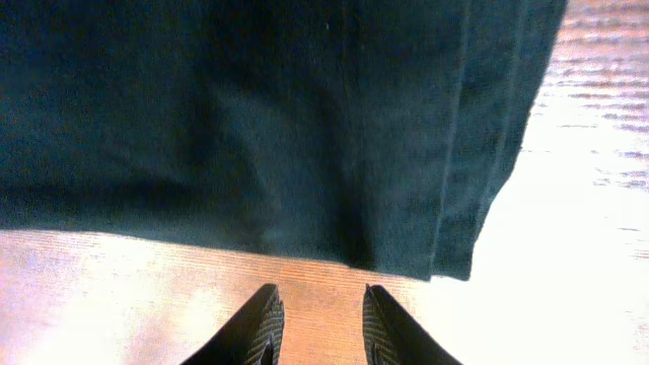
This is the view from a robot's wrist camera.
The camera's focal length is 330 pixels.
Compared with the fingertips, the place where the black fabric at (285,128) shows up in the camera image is higher.
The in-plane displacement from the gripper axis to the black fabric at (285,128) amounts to 1 centimetre to the left and 5 centimetres up.
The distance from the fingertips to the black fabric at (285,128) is 5 centimetres.
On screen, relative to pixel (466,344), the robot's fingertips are higher.
